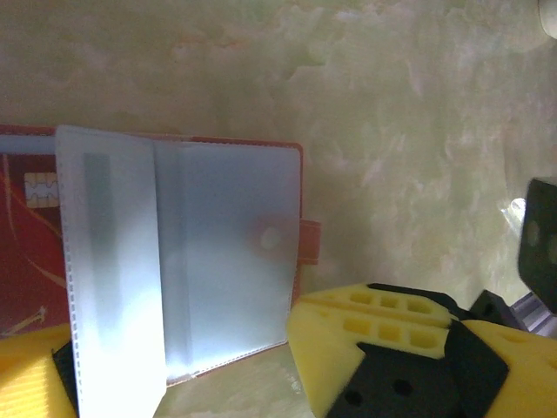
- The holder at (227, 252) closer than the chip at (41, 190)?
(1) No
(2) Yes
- (1)
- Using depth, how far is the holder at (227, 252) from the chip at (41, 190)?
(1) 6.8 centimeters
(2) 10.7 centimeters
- (1)
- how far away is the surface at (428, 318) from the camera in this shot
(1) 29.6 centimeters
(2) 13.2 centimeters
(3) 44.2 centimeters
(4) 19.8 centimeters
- (2)
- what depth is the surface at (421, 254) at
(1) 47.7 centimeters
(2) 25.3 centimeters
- (2)
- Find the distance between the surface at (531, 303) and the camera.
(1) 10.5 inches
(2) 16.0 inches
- (2)
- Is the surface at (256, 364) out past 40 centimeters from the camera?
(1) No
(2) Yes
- (1)
